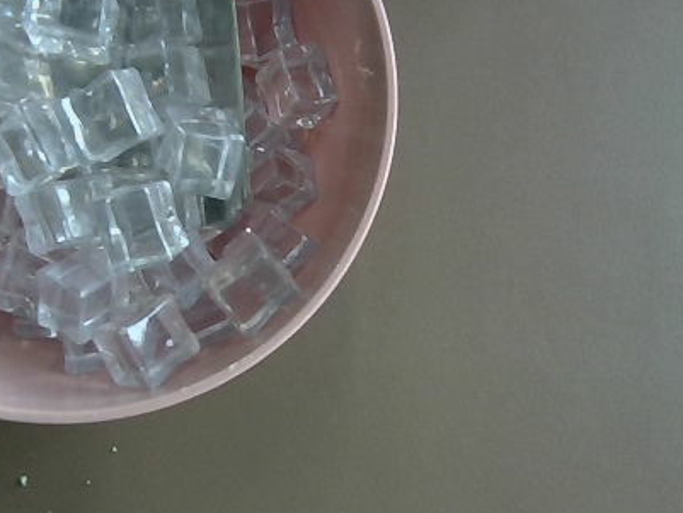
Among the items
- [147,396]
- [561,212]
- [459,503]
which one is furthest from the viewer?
[561,212]

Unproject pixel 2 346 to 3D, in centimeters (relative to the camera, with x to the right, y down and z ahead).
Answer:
(-12.0, 3.2, 27.0)

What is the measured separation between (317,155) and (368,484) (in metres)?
0.137

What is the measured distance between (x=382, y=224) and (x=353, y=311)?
40 millimetres

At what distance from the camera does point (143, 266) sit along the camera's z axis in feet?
0.786

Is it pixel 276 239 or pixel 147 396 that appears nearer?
pixel 147 396

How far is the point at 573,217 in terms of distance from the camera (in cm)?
35.4

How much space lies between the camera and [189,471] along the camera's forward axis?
1.033ft

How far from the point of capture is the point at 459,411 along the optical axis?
33.6 cm

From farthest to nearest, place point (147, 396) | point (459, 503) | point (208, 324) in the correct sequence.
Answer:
point (459, 503)
point (208, 324)
point (147, 396)

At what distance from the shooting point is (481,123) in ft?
1.157

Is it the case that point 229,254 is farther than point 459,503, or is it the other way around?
point 459,503

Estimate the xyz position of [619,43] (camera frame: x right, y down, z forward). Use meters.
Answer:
(0.125, -0.096, 0.368)

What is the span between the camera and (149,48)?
24.6cm

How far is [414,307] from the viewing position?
33.8 centimetres

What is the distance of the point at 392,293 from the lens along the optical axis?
13.28 inches

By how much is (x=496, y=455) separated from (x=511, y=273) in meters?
0.078

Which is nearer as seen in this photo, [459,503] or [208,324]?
[208,324]

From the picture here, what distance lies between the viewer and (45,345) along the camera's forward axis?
0.278m

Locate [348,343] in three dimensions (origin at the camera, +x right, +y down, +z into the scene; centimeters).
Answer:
(0.3, 3.7, 33.2)

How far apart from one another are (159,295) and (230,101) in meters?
0.066

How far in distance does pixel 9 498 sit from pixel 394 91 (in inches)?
8.52

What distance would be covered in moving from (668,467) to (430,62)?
20.4cm
